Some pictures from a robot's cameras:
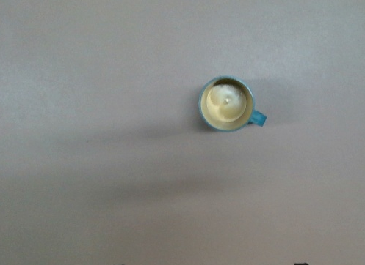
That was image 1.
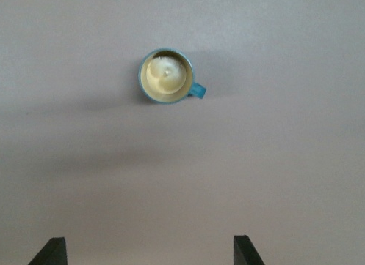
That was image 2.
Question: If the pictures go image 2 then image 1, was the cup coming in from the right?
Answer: no

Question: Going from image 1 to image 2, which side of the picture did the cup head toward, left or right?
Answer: left

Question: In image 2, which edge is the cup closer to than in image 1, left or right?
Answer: left

